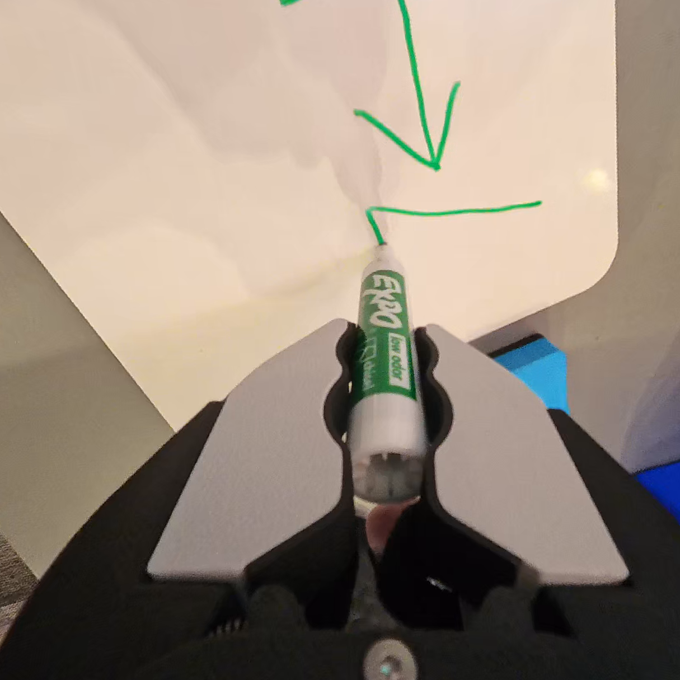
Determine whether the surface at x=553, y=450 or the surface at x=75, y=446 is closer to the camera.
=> The surface at x=553, y=450.
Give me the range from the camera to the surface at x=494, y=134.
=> About 178 millimetres.
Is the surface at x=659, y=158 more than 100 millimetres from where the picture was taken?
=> Yes.
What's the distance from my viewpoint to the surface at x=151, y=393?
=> About 198 millimetres.
